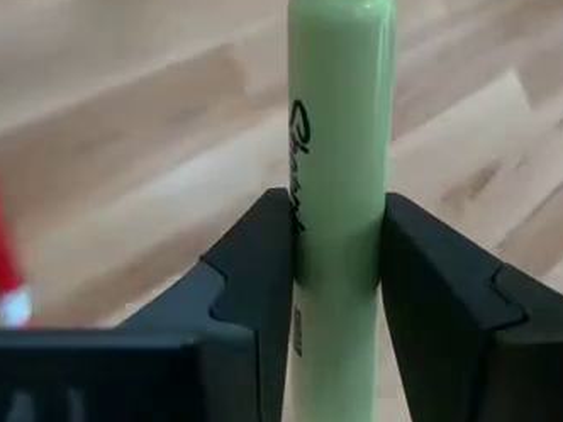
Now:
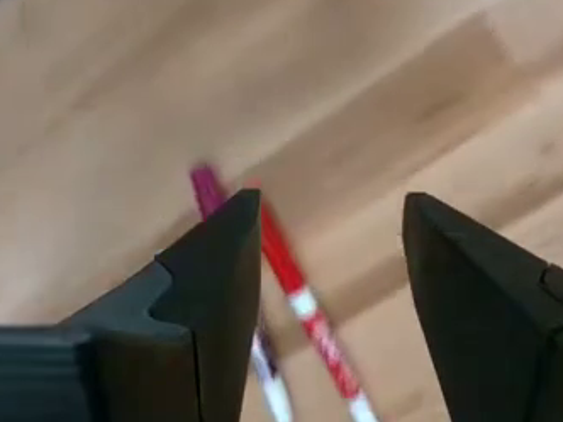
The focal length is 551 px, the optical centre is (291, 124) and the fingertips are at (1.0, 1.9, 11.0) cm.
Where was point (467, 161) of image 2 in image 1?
[203, 171]
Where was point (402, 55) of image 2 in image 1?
[158, 63]
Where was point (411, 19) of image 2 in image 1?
[172, 34]
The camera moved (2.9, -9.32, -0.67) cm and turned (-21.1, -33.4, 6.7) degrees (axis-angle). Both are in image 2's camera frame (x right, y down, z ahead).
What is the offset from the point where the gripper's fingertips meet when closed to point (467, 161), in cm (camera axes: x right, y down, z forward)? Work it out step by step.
In image 1: (203, 171)
Lens distortion: small
Without the rotation = (203, 171) rotated by (21.1, 33.4, -6.7) degrees = (540, -57)
Parallax in y = -57 − 161 = -218 px
Pixels from centre = -57 − 124 = -181 px
Depth = (focal length × move down − pixels from centre × move ahead) ÷ parallax = (551 × (-9.32) − (-181) × (-0.67)) ÷ (-218) = (-5135.32 − 121.27) ÷ (-218) = -5256.59 ÷ (-218) = 24.1 cm
Right of the camera = (x − centre x) × depth ÷ focal length = (467 − 291) × 24.1 ÷ 551 = 7.7 cm
Down from the camera = (y − centre y) × depth ÷ focal length = (161 − 124) × 24.1 ÷ 551 = 1.6 cm
Offset = (right, down, depth) − fingertips = (7.7, 1.6, 24.1) − (1.0, 1.9, 11.0) = (6.7, -0.3, 13.1) cm
Between the fingers? no
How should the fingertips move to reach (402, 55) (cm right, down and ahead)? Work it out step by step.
In image 1: (158, 63)
Lens distortion: small
Without the rotation = (158, 63) rotated by (21.1, 33.4, -6.7) degrees = (476, -175)
Parallax in y = -175 − 55 = -230 px
Pixels from centre = -175 − 124 = -299 px
Depth = (focal length × move down − pixels from centre × move ahead) ÷ parallax = (551 × (-9.32) − (-299) × (-0.67)) ÷ (-230) = (-5135.32 − 200.33) ÷ (-230) = -5335.65 ÷ (-230) = 23.2 cm
Right of the camera = (x − centre x) × depth ÷ focal length = (402 − 291) × 23.2 ÷ 551 = 4.7 cm
Down from the camera = (y − centre y) × depth ÷ focal length = (55 − 124) × 23.2 ÷ 551 = -2.9 cm
Offset = (right, down, depth) − fingertips = (4.7, -2.9, 23.2) − (1.0, 1.9, 11.0) = (3.7, -4.8, 12.2) cm
Between the fingers? no
